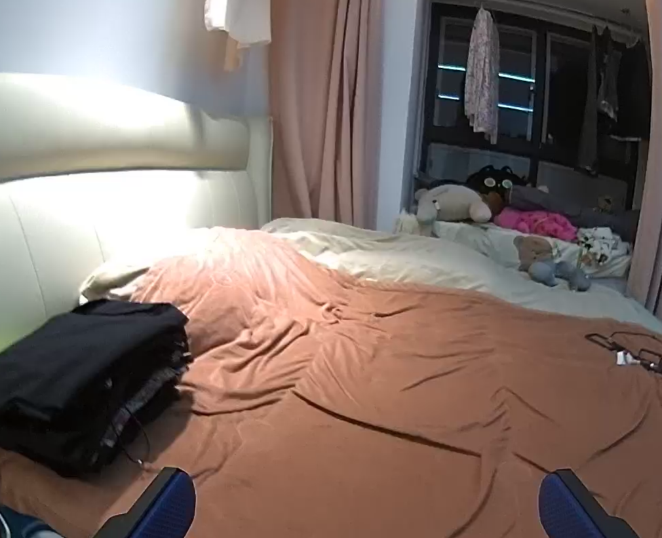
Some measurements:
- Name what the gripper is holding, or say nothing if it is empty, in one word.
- Nothing
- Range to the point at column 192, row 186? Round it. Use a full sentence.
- Seen from the camera, the point at column 192, row 186 lies at a depth of 56 inches.
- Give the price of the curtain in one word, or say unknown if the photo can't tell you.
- Unknown
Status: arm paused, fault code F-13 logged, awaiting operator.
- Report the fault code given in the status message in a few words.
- Fault code F-13
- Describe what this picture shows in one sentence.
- A bedroom with a bed under an orange-brown cover, a stack of dark folded clothes on it, and stuffed toys and hanging clothes near a dark window.
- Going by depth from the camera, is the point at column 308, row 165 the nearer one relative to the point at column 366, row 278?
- no
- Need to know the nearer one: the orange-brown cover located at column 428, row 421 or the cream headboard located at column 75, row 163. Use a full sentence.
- Of the orange-brown cover located at column 428, row 421 and the cream headboard located at column 75, row 163, the one in front from the camera's view is the orange-brown cover.
